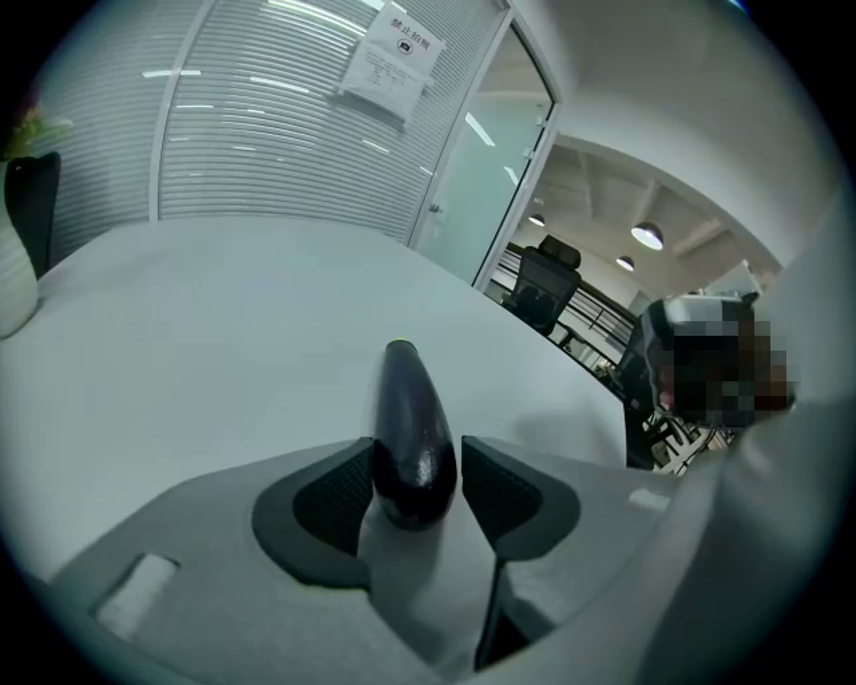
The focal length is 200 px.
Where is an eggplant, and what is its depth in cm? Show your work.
Pixel: (408, 416)
Opposite edges: (373, 434), (450, 434)
Apparent size = 450 - 373 = 77 px
True size ≈ 4.1 cm
Depth = focal length · true size / apparent size = 200 · 4.1 / 77 = 10.6 cm
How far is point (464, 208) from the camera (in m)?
1.76
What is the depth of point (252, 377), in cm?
12.6
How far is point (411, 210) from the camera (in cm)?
93.4
